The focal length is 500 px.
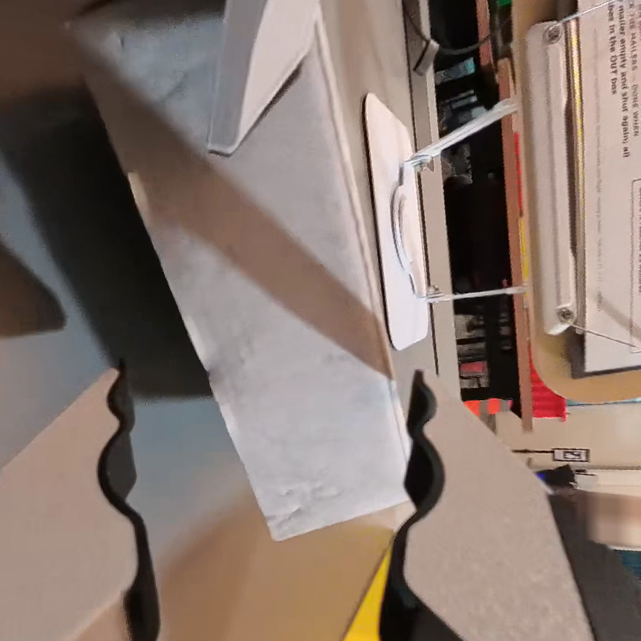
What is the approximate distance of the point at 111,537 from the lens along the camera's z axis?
0.070 meters

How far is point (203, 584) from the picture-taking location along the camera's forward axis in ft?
0.610

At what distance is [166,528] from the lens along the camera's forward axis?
17.3cm

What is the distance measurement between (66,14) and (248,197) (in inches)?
4.11

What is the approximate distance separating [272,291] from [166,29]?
0.197 ft

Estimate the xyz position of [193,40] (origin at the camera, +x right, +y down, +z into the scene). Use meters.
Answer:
(-0.028, -0.058, 0.117)

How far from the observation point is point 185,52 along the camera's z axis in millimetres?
117

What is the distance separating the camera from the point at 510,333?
1923 mm

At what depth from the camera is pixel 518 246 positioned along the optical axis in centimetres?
179.7

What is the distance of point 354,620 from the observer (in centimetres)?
31.7

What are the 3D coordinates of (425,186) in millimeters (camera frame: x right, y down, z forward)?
(128, -160, 701)

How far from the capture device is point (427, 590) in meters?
0.066

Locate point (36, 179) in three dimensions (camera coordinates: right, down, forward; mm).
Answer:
(-85, -40, 151)

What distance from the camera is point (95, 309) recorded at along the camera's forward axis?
162 mm
